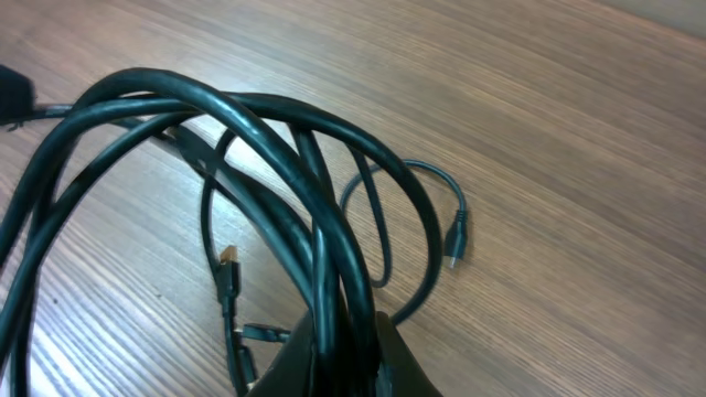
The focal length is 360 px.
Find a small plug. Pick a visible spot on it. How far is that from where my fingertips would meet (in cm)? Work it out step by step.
Where the fingertips would meet: at (348, 329), depth ≈ 9.5 cm
Small plug: at (457, 235), depth ≈ 31.4 cm
Ahead = object depth - fingertip depth = 31.4 - 9.5 = 21.9 cm
Right of the fingertips ≈ 9.5 cm
Down from the fingertips ≈ -0.2 cm
Straight-line distance = √(ahead² + right² + down²) = √(21.9² + 9.5² + (-0.2)²) = 23.9 cm
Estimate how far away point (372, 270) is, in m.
0.319
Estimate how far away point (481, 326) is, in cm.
29.7
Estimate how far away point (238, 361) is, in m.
0.301
